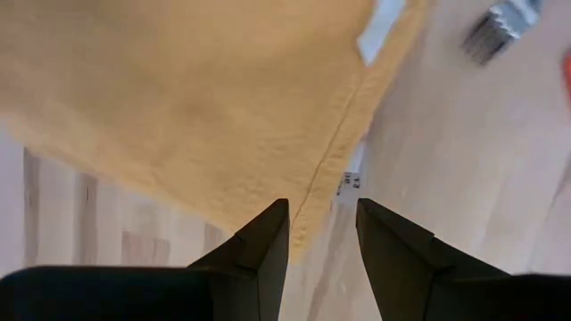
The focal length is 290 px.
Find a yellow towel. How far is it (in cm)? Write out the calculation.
Pixel: (202, 99)
Edge pixels: (10, 128), (366, 128)
Apparent size = 366 - 10 = 356 px
Real size ≈ 29.2 cm
Depth = focal length × real size / apparent size = 290 × 29.2 / 356 = 23.8 cm
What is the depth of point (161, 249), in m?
0.25
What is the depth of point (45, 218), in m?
0.25
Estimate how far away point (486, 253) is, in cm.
24.6
